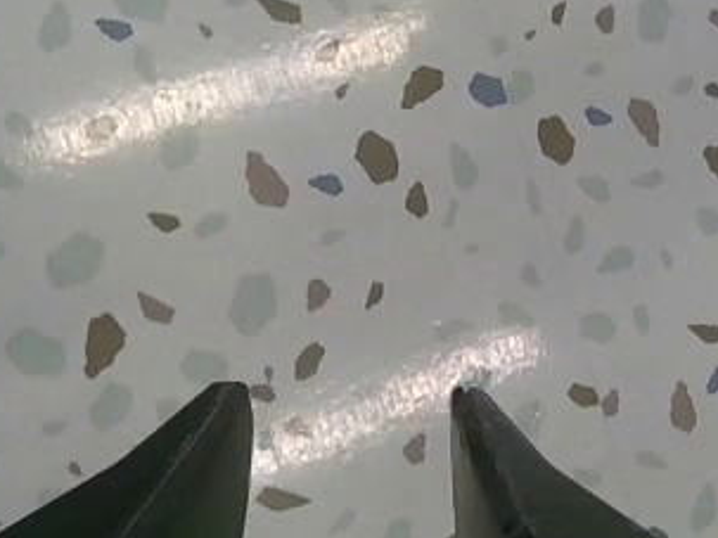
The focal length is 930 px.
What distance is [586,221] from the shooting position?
1.140ft

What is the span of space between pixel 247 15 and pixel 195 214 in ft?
0.22

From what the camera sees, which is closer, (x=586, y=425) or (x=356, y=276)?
(x=356, y=276)

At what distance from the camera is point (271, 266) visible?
0.31 metres

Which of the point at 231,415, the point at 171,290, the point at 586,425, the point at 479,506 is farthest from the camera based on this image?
the point at 586,425

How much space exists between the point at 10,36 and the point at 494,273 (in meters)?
0.18

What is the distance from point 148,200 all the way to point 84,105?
0.116ft

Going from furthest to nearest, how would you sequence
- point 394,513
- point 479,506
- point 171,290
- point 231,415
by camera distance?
point 394,513
point 171,290
point 231,415
point 479,506

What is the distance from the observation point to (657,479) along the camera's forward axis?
0.36 m

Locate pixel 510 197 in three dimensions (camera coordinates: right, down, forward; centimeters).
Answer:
(5.6, -2.6, 33.8)

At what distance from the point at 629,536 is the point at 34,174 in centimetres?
24.5

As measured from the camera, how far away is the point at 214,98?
0.998 feet

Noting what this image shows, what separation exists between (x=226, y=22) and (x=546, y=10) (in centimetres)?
12.0

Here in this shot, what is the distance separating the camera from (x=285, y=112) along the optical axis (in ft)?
1.02

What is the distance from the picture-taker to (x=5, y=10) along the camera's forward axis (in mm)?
285

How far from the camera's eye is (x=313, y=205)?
1.035 feet

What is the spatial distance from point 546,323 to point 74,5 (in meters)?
0.20

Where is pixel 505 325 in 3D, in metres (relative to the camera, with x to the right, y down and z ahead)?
(0.054, 0.021, 0.339)

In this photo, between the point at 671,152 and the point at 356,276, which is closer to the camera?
the point at 356,276

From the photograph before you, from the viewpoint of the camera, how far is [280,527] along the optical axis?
0.32 m

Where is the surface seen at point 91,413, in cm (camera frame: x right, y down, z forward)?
(-8.4, 4.6, 29.6)

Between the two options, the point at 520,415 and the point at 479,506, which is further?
the point at 520,415

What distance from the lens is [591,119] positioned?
34.7cm
